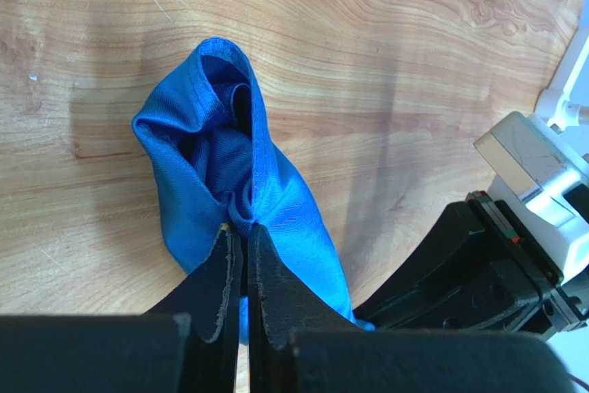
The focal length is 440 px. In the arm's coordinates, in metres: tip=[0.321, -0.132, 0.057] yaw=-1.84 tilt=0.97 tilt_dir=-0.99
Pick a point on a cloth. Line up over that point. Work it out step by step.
Cloth: at (228, 177)
Going straight down, the gripper lands at: (161, 205)
Error right in the picture ~ -0.007 m, after correcting for the viewing angle (in raw pixels, the point is right of the landing spot)
Error up in the picture ~ 0.021 m
Picture right, in the arm's axes = (cos(yaw), sin(yaw)) = (cos(-1.84), sin(-1.84)) = (-0.266, -0.964)
Picture up, in the arm's axes = (-sin(yaw), cos(yaw)) = (0.964, -0.266)
Move = error right * picture right + error up * picture up = -0.007 * (-0.266, -0.964) + 0.021 * (0.964, -0.266) = (0.022, 0.001) m
Target = tip + move = (0.321, -0.132) + (0.022, 0.001) = (0.343, -0.131) m
Length of the move = sqrt(0.022**2 + 0.001**2) = 0.022 m
Lined up to begin with (within 0.02 m)? 0.022 >= 0.02, so no
